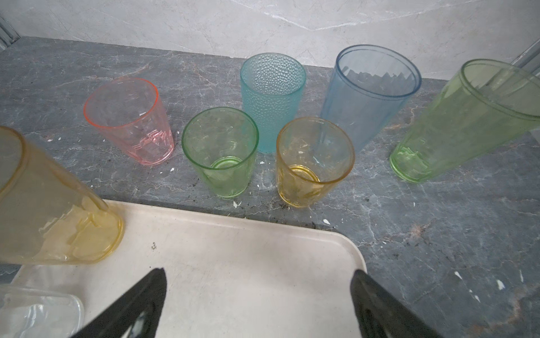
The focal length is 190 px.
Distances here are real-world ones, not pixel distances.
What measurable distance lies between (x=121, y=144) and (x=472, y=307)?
17.63 inches

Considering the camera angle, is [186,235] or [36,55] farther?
[36,55]

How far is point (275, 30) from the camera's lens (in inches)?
15.89

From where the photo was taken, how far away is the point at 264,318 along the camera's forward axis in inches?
7.88

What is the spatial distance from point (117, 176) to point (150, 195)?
0.206 feet

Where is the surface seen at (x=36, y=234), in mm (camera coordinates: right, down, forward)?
(-166, 45, 140)

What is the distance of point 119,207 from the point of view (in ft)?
0.81

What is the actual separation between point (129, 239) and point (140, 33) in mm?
443

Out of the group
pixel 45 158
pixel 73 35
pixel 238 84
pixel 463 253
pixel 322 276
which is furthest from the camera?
pixel 73 35

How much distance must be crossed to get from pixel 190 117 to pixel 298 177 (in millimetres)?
246

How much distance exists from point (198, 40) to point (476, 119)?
0.49 m

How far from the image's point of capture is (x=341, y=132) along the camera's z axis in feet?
0.69

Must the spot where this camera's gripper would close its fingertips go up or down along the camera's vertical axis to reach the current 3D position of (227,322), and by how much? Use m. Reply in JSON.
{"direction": "down", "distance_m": 0.098}

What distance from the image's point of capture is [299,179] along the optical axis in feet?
0.60

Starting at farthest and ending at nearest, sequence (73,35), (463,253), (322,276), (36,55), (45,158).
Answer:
1. (73,35)
2. (36,55)
3. (463,253)
4. (322,276)
5. (45,158)

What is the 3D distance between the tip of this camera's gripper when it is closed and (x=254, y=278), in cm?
14.0

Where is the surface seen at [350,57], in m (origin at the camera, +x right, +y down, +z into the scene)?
(0.101, -0.117, 0.212)

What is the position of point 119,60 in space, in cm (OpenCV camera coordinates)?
(-31.0, -22.3, 41.6)

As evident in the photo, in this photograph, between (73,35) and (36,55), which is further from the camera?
(73,35)

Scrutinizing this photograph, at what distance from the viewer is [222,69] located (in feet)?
1.35

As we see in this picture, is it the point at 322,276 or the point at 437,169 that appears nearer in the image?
the point at 322,276

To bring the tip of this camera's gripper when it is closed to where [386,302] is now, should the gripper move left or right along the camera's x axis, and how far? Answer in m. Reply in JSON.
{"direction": "right", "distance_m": 0.046}

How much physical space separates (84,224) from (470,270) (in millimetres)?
433

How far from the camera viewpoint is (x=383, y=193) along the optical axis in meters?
0.28

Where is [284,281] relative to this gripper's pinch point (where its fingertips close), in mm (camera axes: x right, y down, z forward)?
(27, 69, 122)

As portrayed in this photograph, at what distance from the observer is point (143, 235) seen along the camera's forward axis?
23.7cm

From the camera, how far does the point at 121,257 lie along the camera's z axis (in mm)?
224
